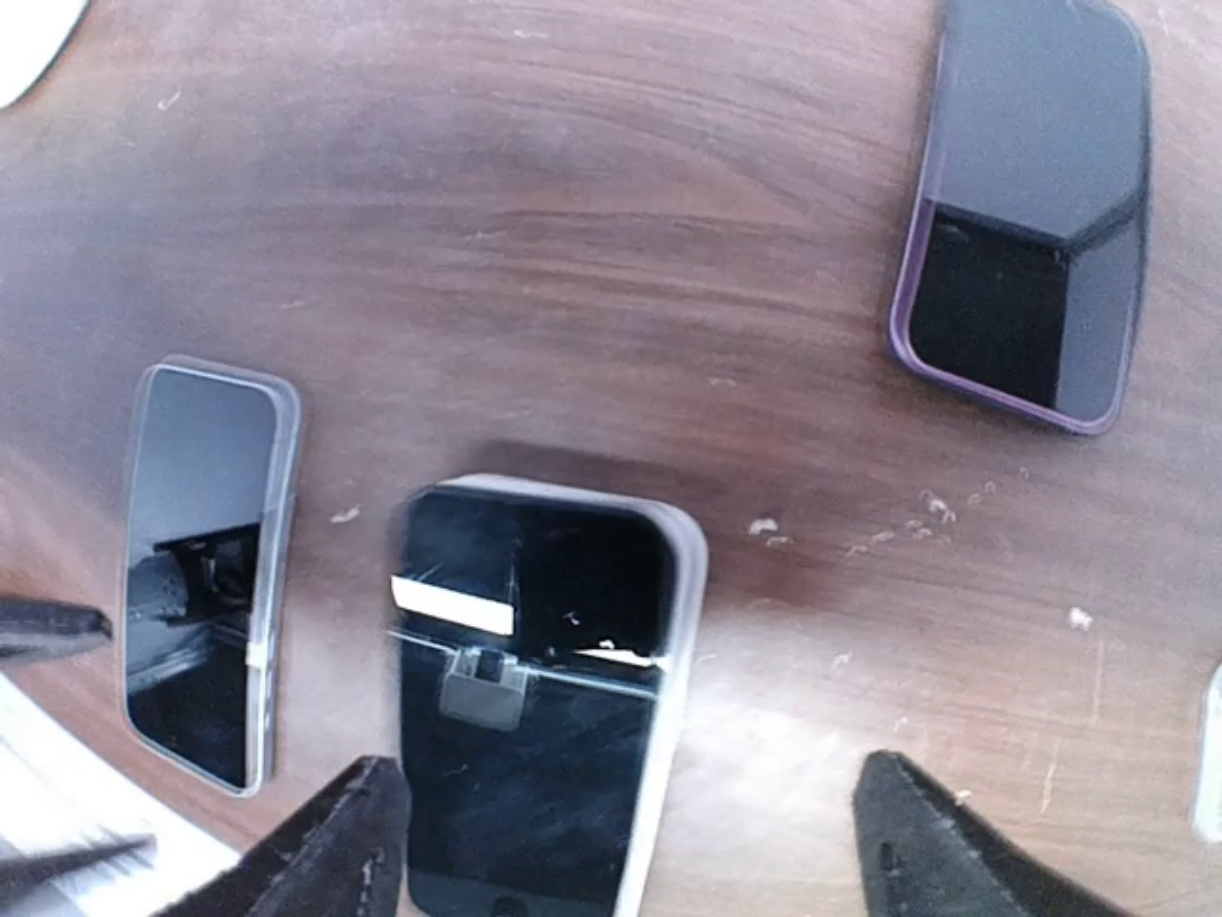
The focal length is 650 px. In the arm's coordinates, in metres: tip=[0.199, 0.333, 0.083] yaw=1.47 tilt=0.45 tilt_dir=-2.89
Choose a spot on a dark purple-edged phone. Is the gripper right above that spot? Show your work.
Dark purple-edged phone: at (1032, 211)
Spot straight below the gripper: (671, 679)
Gap right in the image ≈ 0.103 m
Gap up in the image ≈ 0.119 m
Image right, in the arm's axes = (cos(yaw), sin(yaw)) = (cos(1.47), sin(1.47)) = (0.101, 0.995)
Image up, in the arm's axes = (-sin(yaw), cos(yaw)) = (-0.995, 0.101)
Move = gap right × image right + gap up × image up = 0.103 × (0.101, 0.995) + 0.119 × (-0.995, 0.101) = (-0.108, 0.115) m
Target = tip + move = (0.199, 0.333) + (-0.108, 0.115) = (0.091, 0.448) m
Length of the move = √((-0.108)² + 0.115²) = 0.158 m
Lined up (within 0.02 m)? 0.158 ≥ 0.02, so no
